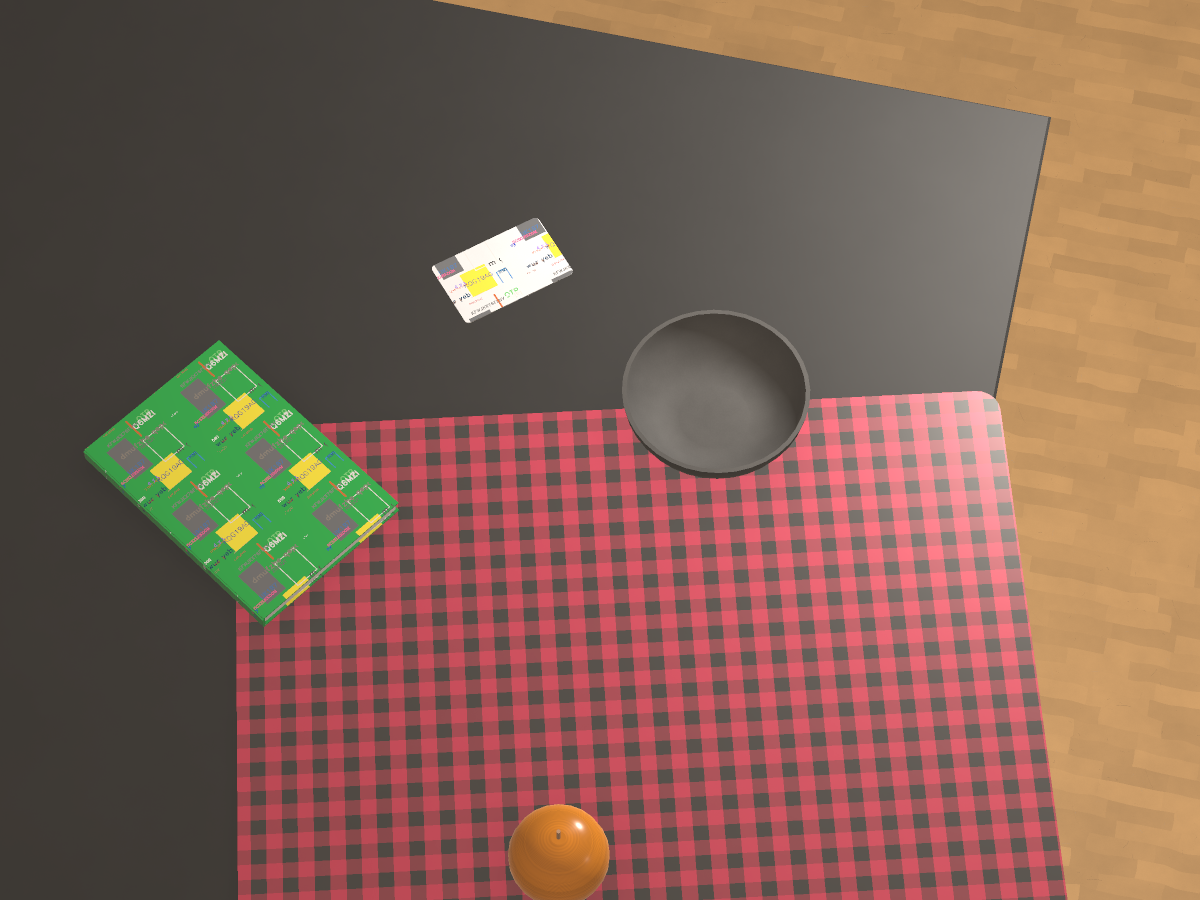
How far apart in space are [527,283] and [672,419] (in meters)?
0.151

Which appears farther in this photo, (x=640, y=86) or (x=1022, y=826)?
(x=640, y=86)

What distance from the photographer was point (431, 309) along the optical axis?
7.483 ft

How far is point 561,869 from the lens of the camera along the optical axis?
2.019 m

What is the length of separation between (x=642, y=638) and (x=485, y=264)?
31.2 cm

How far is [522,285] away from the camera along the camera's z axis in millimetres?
2290

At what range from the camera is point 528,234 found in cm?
231.0

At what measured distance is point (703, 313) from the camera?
2.230m

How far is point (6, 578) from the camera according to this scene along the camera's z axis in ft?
7.146

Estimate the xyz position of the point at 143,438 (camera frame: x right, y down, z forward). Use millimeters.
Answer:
(-310, -8, 2215)

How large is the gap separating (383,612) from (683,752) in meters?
0.222

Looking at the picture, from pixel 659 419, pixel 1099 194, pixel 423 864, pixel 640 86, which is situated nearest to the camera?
pixel 423 864

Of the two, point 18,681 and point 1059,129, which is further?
point 1059,129

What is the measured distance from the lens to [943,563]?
2183 millimetres

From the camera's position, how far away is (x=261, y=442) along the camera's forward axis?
2213 millimetres

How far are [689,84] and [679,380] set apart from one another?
254 mm

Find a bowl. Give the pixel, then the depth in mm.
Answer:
(715,393), 2241 mm

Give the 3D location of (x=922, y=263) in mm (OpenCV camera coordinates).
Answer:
(228, -132, 2301)
